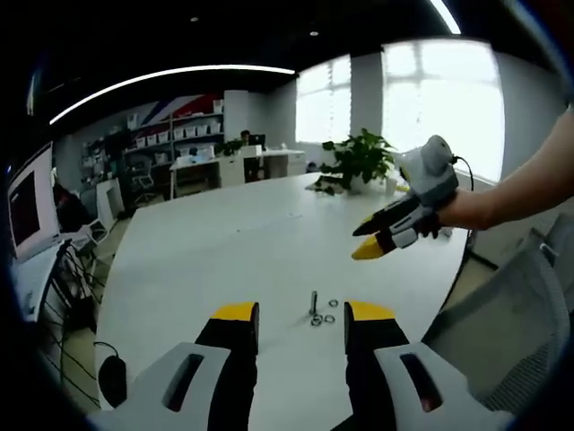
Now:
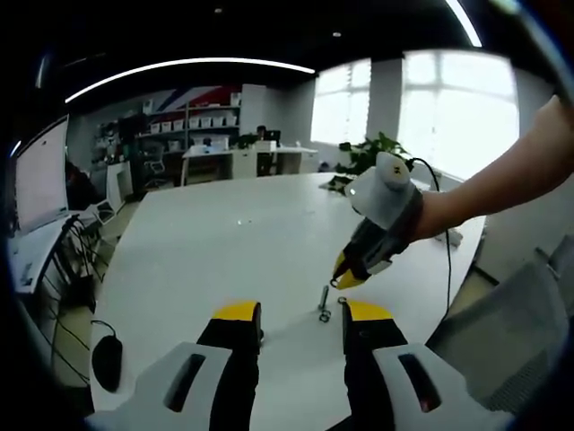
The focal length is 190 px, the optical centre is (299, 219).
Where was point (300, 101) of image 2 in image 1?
[283, 102]
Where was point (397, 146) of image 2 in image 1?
[381, 141]
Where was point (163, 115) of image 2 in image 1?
[148, 128]
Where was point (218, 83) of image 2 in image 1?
[200, 92]
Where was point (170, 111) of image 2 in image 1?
[155, 124]
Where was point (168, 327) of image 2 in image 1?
[168, 342]
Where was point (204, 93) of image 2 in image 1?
[187, 103]
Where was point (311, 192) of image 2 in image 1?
[299, 194]
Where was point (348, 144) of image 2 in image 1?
[331, 142]
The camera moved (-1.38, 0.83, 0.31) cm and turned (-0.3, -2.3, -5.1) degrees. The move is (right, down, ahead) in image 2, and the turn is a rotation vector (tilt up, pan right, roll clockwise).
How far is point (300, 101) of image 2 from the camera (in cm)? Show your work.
In image 1: (283, 102)
Lens distortion: too large to triangulate
Depth by eye ≈ 451.6 cm
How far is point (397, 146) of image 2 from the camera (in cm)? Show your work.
In image 1: (381, 141)
Lens distortion: too large to triangulate
Depth by eye ≈ 85.8 cm
